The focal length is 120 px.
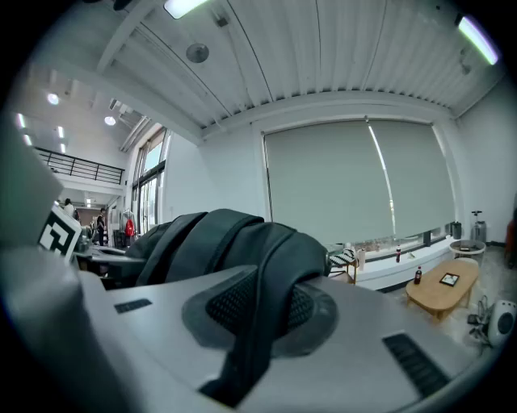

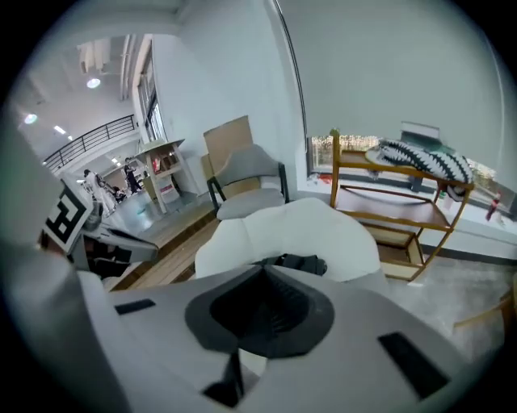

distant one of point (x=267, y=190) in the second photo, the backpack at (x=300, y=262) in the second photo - point (x=267, y=190) in the second photo
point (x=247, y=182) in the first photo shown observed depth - 1.7m
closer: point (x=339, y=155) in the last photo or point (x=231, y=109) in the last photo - point (x=339, y=155) in the last photo
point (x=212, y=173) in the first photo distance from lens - 1.9m
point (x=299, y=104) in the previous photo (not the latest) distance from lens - 1.4m
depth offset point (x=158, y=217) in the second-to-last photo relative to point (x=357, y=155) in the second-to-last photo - 1.5m
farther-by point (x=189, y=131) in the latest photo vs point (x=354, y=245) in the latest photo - 0.9m
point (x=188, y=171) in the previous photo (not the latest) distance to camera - 2.1m
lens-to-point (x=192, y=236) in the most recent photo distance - 1.2m
